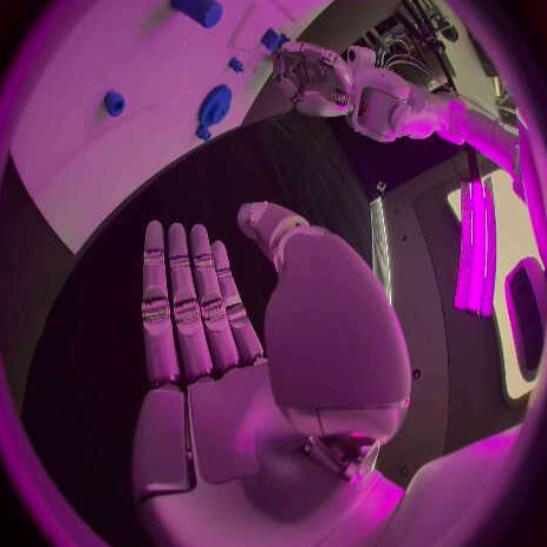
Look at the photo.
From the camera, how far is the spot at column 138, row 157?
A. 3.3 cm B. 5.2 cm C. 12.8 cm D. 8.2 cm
C
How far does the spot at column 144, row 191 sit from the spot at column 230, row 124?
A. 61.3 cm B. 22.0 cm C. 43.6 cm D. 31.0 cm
B
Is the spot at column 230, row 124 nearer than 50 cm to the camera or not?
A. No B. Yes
B
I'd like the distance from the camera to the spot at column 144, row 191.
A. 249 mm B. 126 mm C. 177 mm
C
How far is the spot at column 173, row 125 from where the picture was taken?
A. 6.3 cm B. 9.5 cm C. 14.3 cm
C
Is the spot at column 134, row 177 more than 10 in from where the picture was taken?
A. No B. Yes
A
